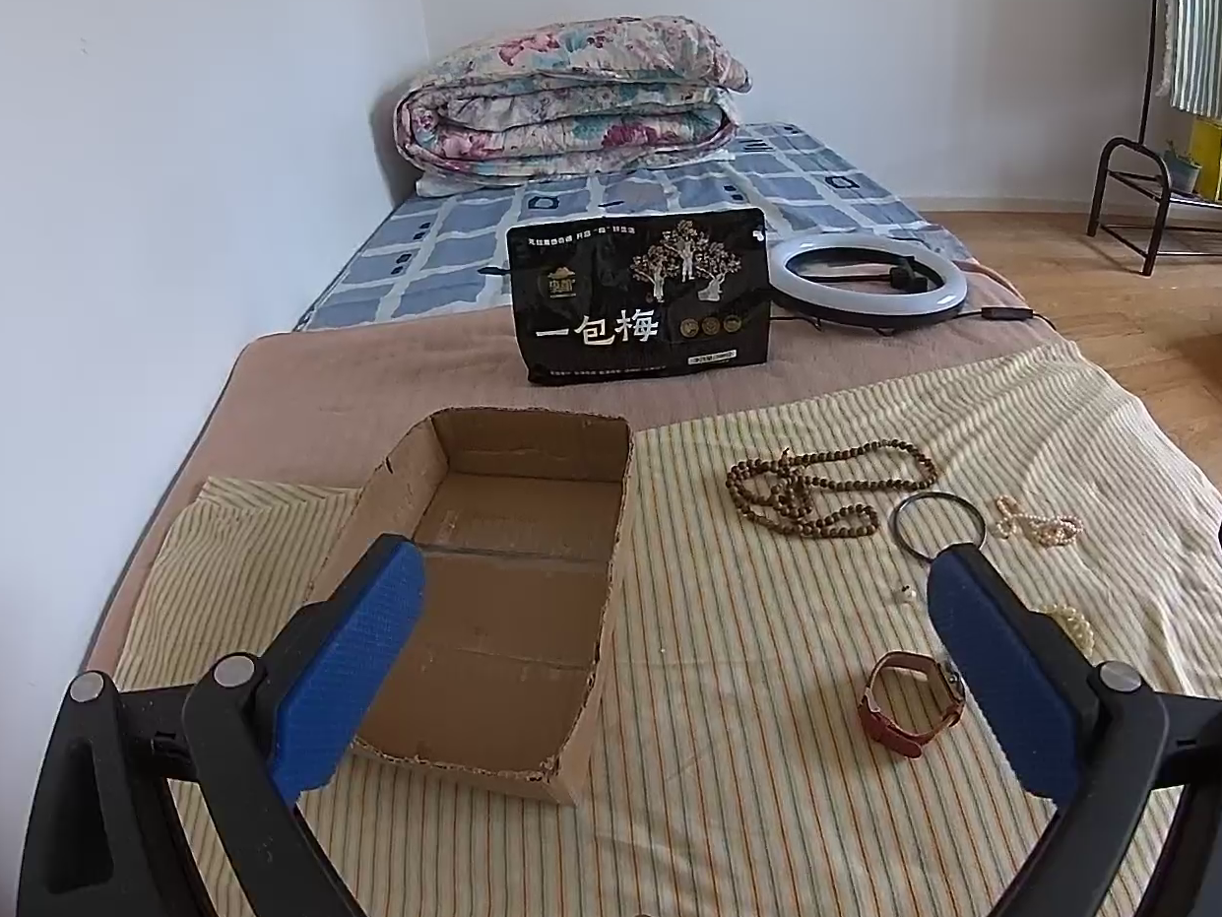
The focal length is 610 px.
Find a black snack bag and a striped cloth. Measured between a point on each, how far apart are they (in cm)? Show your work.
Black snack bag: pixel (669, 294), depth ≈ 55.0 cm
Striped cloth: pixel (827, 868), depth ≈ 21.4 cm
Difference in the image plane ≈ 32.2 cm
Depth difference = 55.0 - 21.4 = 33.6 cm
Distance = √(difference in the image plane² + depth difference²) = √(32.2² + 33.6²) = 46.5 cm
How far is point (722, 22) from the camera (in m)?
1.51
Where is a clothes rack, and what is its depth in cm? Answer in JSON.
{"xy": [1156, 187], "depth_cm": 144.0}
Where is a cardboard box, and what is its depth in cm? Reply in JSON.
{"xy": [510, 498], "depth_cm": 43.6}
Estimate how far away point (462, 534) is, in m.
0.41
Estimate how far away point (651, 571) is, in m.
0.38
